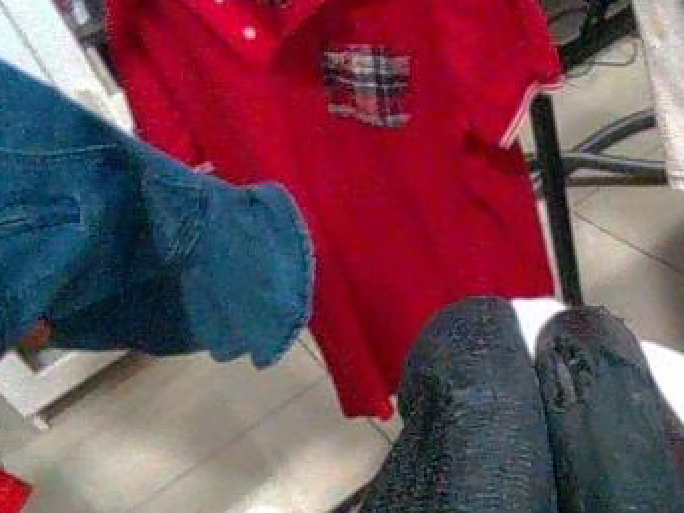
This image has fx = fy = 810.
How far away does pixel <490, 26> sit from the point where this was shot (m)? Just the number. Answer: 0.648
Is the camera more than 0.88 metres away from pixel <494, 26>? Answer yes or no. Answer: No
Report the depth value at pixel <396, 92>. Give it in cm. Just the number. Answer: 73.0
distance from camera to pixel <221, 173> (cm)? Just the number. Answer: 83.7
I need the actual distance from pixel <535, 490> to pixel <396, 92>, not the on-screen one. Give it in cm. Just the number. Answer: 69.0
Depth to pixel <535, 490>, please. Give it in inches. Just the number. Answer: 2.4
